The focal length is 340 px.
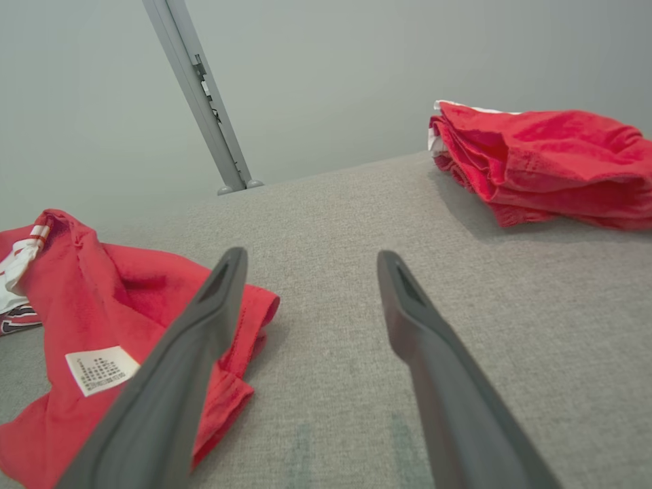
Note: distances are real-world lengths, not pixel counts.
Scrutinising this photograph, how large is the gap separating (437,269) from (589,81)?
0.637 metres

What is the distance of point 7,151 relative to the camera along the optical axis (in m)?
0.692

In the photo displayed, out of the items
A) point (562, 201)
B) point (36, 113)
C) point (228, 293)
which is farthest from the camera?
point (36, 113)

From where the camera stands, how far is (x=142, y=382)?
62mm

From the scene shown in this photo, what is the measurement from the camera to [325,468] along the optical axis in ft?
0.493

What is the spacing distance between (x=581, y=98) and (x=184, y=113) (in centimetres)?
76.2

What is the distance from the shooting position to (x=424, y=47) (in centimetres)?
57.7

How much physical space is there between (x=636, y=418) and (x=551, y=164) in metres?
0.135

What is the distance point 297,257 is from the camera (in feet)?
0.878

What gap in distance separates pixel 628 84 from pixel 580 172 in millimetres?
628

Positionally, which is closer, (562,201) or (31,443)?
(31,443)

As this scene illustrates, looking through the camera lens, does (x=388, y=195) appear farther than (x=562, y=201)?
Yes

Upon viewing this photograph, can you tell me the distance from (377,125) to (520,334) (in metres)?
0.562

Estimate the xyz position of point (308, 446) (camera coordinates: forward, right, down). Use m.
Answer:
(0.159, -0.009, 0.097)

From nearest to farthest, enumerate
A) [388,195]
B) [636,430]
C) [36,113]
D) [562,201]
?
1. [636,430]
2. [562,201]
3. [388,195]
4. [36,113]

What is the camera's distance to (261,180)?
743 mm

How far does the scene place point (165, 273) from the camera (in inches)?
8.97

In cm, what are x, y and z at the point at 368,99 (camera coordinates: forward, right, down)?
(63.2, 8.0, -27.8)

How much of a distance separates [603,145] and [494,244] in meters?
0.123

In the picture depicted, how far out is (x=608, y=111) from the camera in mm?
630

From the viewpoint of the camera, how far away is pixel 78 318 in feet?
0.698

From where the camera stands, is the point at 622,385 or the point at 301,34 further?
the point at 301,34

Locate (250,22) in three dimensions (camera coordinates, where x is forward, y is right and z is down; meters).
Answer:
(0.555, -0.130, -0.383)
